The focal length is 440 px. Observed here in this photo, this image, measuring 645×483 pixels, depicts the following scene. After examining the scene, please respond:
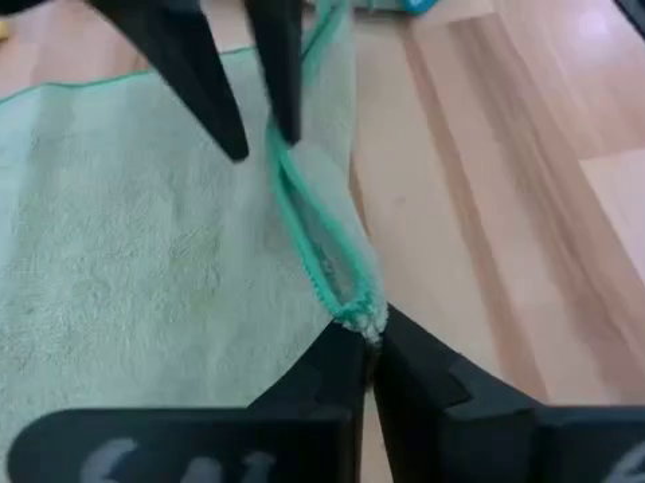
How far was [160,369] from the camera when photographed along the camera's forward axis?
0.493ft

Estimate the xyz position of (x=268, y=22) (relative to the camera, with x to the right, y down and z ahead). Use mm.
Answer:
(-15, -60, 120)

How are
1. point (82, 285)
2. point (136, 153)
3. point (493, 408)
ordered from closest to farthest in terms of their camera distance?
point (493, 408)
point (82, 285)
point (136, 153)

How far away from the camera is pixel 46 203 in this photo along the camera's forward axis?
0.19m

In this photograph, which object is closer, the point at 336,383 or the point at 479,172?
the point at 336,383

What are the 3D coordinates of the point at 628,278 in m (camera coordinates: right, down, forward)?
(0.103, 0.013, 0.146)

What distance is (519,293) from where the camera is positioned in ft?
0.49

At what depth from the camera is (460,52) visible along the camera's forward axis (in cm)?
21.1

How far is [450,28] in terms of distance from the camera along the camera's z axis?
8.66 inches

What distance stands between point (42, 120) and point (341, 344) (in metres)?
0.22

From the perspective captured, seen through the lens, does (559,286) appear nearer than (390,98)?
Yes

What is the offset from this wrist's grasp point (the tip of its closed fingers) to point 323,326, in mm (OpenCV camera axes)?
(-10, 9, 39)

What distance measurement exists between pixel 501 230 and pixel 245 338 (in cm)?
10.2

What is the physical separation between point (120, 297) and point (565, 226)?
0.553 ft

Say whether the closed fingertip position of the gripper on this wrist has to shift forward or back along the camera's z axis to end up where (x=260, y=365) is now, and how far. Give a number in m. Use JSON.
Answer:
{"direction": "forward", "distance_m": 0.036}

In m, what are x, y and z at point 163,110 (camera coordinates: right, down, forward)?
(-0.078, -0.064, 0.213)

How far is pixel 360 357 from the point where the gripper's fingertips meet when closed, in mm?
35

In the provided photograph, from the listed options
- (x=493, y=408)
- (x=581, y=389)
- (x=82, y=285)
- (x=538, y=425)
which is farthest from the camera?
(x=82, y=285)

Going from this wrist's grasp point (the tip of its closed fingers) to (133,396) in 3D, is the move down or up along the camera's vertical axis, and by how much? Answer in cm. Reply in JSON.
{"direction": "down", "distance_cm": 3.3}

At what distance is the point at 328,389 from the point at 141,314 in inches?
4.74

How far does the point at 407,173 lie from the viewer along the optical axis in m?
0.18

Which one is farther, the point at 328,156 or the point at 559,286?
the point at 328,156

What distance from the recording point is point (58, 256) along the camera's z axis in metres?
0.18

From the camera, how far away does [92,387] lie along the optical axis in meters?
0.15

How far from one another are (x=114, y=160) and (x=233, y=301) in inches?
3.81

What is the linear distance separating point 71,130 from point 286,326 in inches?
6.09

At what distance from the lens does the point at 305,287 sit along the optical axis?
156 millimetres
